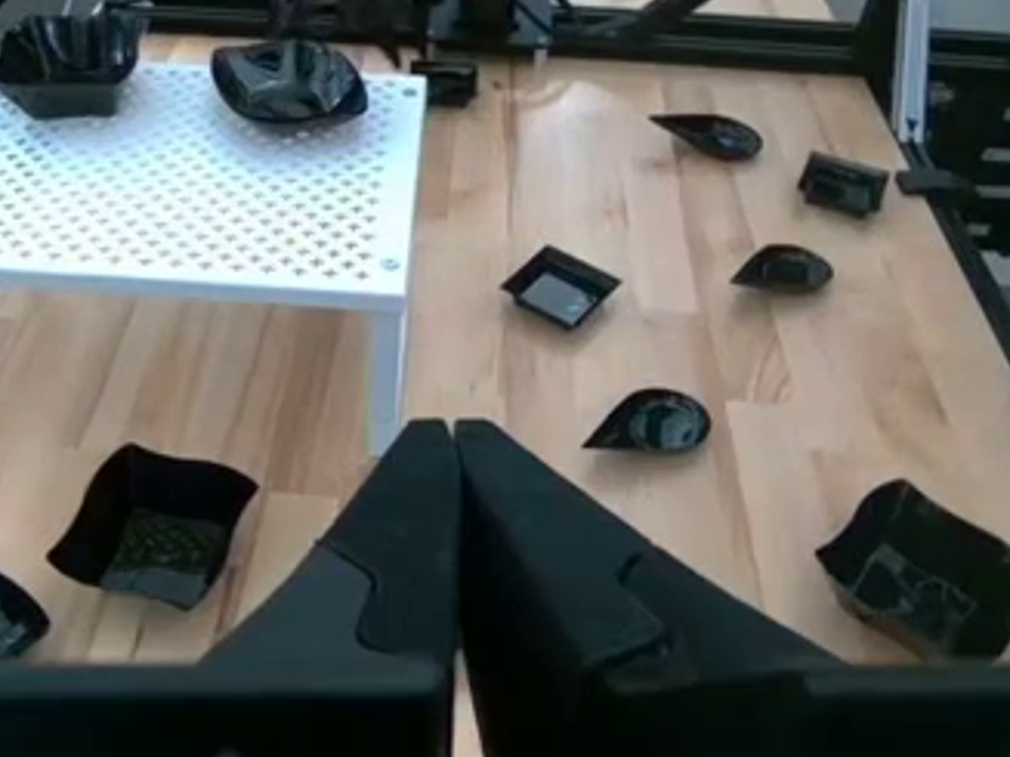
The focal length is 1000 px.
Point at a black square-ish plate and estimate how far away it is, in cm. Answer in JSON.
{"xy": [560, 288], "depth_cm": 70.0}
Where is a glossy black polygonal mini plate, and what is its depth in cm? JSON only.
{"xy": [143, 548], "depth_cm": 52.5}
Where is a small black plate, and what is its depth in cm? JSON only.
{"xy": [656, 424], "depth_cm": 60.3}
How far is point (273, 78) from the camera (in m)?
0.602
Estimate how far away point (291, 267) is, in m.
0.522
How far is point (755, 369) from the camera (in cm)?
65.9
